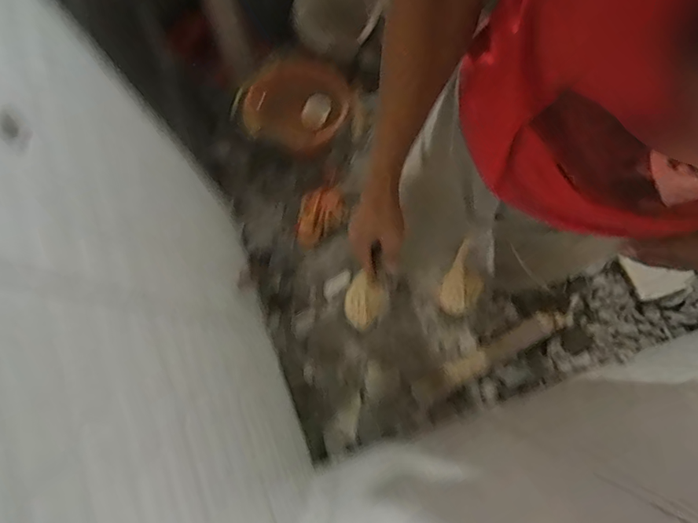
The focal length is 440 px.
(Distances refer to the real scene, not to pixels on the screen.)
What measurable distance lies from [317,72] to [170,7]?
21.03 inches

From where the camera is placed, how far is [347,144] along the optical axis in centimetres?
144.9

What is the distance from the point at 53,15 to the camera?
0.58 metres

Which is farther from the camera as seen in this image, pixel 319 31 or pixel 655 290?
pixel 319 31

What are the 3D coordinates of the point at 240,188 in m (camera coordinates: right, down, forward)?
(-0.353, -0.238, 1.423)

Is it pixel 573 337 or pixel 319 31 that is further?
pixel 319 31

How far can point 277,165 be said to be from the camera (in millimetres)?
1477

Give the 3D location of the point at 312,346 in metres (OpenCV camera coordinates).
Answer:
(-0.110, 0.257, 1.322)

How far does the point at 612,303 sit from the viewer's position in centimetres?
138.7

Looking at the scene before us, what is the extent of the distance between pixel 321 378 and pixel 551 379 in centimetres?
68.2

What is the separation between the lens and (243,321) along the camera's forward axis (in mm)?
891

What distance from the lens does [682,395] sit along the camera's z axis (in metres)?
0.82

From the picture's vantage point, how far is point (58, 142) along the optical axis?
0.66m

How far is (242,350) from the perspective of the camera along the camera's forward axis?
0.86m

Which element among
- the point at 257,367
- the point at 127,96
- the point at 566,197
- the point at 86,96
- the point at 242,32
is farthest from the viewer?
the point at 242,32

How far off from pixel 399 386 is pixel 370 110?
36.53 inches

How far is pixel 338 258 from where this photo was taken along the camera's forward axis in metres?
1.41

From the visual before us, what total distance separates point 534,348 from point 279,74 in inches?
45.71

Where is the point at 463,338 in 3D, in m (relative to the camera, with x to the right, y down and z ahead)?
(0.348, 0.236, 1.335)

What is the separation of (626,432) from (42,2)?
1.06 meters

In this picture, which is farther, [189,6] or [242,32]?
[242,32]

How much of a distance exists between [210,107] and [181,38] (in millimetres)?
348

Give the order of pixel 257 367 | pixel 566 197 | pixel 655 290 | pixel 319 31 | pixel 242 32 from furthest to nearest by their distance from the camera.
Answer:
pixel 242 32
pixel 319 31
pixel 655 290
pixel 257 367
pixel 566 197
